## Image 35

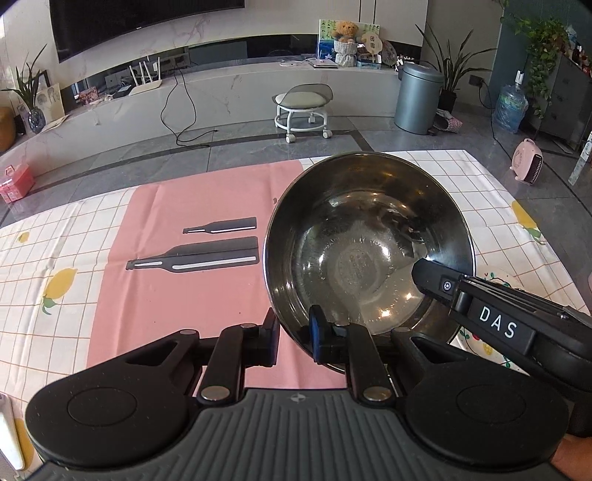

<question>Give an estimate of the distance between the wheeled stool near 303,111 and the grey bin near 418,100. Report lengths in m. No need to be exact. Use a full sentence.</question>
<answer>The wheeled stool near 303,111 and the grey bin near 418,100 are 0.7 meters apart.</answer>
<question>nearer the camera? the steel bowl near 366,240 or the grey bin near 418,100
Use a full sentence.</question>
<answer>Comparing how far the steel bowl near 366,240 and the grey bin near 418,100 are from the camera, the nearer is the steel bowl.</answer>
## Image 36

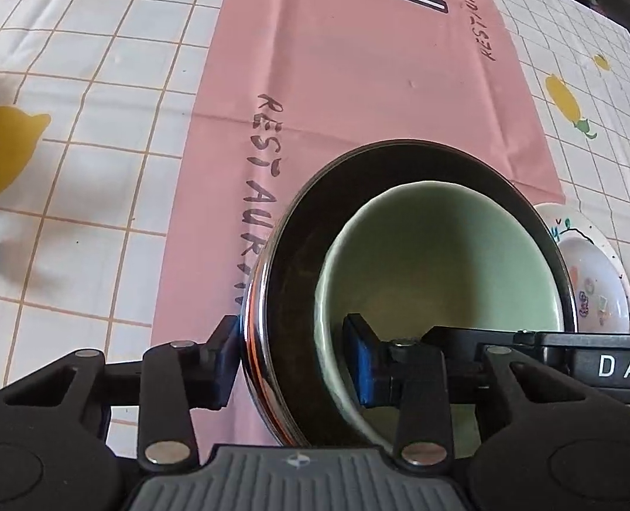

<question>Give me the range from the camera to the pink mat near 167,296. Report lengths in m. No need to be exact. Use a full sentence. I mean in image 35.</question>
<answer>The distance from the camera to the pink mat near 167,296 is 0.3 meters.</answer>
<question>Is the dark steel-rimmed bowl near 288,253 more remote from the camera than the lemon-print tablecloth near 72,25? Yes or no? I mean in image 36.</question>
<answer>no</answer>
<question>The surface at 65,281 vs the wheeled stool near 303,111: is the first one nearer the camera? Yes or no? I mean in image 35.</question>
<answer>yes</answer>
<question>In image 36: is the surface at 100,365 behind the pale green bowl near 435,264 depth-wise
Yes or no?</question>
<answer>no</answer>
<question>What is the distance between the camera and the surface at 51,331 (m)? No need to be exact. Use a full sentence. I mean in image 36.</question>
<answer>In camera coordinates, the surface at 51,331 has a depth of 0.2 meters.</answer>
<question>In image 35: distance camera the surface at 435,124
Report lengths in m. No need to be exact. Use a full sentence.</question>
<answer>In camera coordinates, the surface at 435,124 has a depth of 1.5 meters.</answer>
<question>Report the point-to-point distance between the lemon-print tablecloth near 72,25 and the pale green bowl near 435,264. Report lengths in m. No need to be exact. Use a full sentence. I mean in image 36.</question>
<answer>The distance separating the lemon-print tablecloth near 72,25 and the pale green bowl near 435,264 is roughly 0.3 meters.</answer>
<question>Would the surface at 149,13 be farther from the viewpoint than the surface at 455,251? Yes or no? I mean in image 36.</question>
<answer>yes</answer>
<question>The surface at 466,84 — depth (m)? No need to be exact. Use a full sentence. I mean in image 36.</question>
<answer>The camera sees the surface at 466,84 at a depth of 0.3 meters.</answer>
